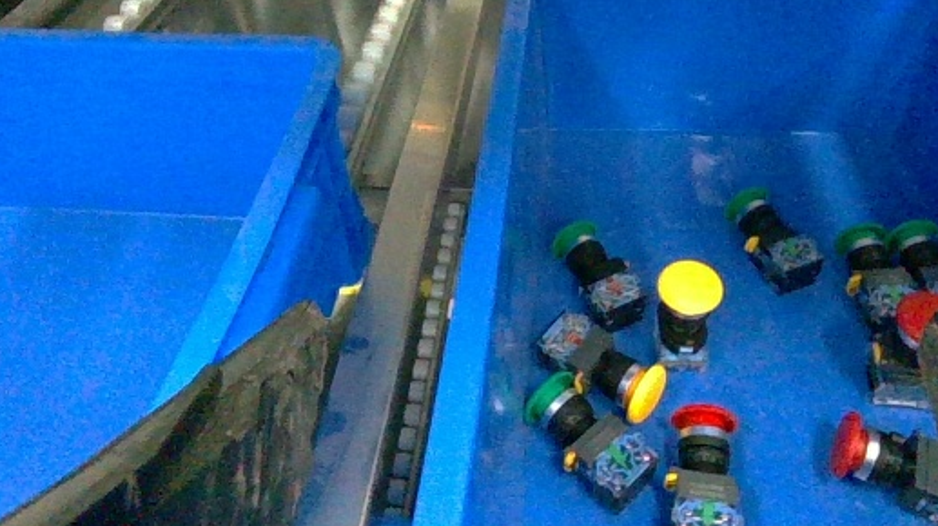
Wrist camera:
Moving your eyes downward from the top of the picture, which do you hit first: the red button at (703, 419) or the yellow button at (692, 291)? the yellow button
Would tapping the red button at (703, 419) from the left move it closer to the middle of the image? no
Nudging the yellow button at (692, 291) sideways with fingers on its left side in the camera's view: away from the gripper or toward the gripper? away from the gripper
